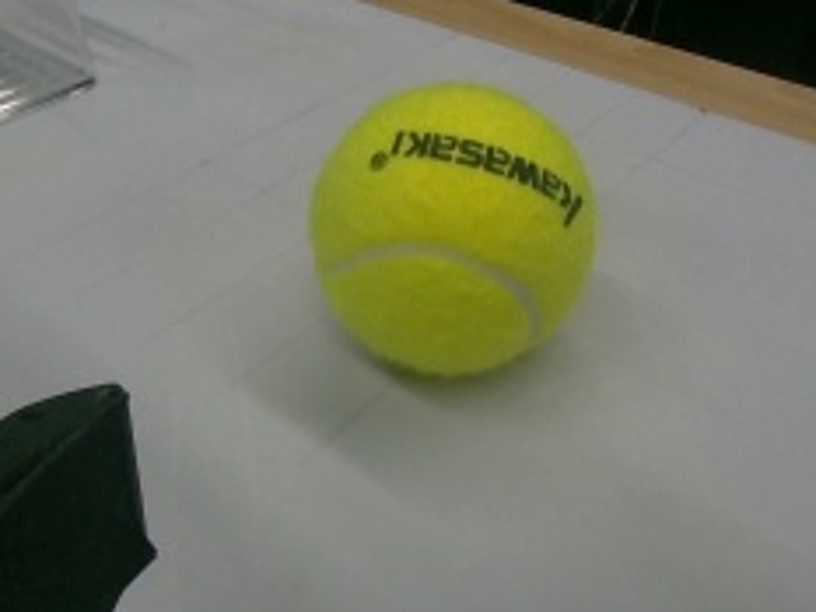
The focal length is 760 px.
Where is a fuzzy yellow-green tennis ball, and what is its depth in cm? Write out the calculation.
Position in the image: (457, 215)
Edges: (453, 85), (453, 375)
Size in pixels = 375 − 85 = 290 px
Actual size ≈ 6.2 cm
Depth = focal length × actual size ÷ size in pixels = 760 × 6.2 ÷ 290 = 16.2 cm
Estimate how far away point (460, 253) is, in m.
0.15
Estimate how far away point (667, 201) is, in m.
0.25
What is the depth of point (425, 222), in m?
0.15
